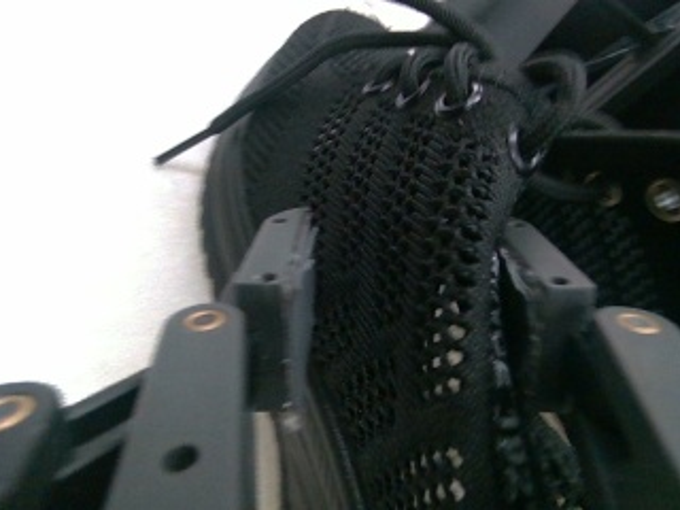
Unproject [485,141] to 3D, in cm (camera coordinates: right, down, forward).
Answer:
(3.5, -2.8, 11.0)

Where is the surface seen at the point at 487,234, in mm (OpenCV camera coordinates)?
(32, -4, 98)

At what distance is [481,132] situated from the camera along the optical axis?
0.111m

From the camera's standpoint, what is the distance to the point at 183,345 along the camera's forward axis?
0.072m

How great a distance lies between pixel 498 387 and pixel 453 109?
0.069 meters

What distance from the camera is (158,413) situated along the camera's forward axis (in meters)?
0.060

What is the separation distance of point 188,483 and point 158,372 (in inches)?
0.81

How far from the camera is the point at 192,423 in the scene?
0.058 m

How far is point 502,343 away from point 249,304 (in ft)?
0.167

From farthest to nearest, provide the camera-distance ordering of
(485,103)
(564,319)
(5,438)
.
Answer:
(485,103), (564,319), (5,438)

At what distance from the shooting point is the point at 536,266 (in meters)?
0.086

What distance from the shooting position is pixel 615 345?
6.9cm

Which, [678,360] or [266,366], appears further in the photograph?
[266,366]

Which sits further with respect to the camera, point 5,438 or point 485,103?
point 485,103

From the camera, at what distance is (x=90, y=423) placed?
6.9 cm

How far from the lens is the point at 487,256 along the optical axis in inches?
3.82

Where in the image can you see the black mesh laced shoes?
[415, 213]
